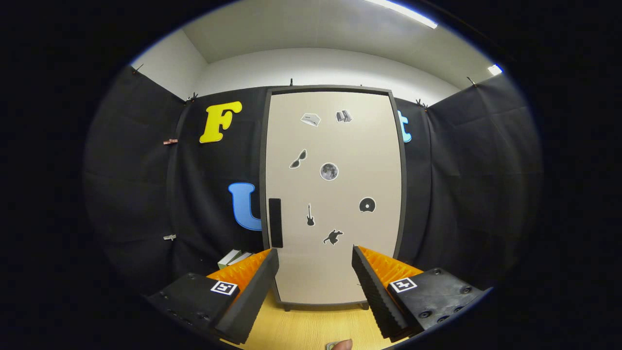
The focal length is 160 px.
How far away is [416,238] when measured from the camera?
970 millimetres

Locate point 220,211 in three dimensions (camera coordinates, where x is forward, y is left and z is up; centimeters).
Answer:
(84.4, 57.9, -21.1)

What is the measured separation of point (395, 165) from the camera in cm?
39.6

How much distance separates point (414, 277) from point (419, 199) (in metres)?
1.174

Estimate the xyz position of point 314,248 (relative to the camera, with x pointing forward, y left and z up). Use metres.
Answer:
(0.398, 0.002, -0.210)

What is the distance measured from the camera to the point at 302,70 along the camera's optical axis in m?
1.043

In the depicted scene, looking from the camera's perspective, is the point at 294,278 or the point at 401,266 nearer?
the point at 401,266

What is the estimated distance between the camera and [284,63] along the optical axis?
1.022 m

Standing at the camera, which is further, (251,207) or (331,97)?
(251,207)

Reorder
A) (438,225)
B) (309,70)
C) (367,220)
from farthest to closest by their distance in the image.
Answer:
(309,70) > (438,225) > (367,220)

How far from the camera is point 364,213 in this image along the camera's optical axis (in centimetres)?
39.6

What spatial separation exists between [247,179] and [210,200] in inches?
12.26

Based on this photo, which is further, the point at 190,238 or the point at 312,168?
the point at 190,238

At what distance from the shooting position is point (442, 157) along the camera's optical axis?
0.781 metres

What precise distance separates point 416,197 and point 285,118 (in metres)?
1.089

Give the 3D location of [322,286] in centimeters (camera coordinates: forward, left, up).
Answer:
(39.4, -2.4, -37.4)

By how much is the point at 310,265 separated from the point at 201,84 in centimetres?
185.7

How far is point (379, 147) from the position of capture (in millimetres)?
401

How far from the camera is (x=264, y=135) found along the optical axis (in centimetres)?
41.8

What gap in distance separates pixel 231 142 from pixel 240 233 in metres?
0.635

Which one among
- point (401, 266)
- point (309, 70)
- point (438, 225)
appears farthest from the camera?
point (309, 70)

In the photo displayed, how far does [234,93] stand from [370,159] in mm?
1122

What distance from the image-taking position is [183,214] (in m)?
0.839
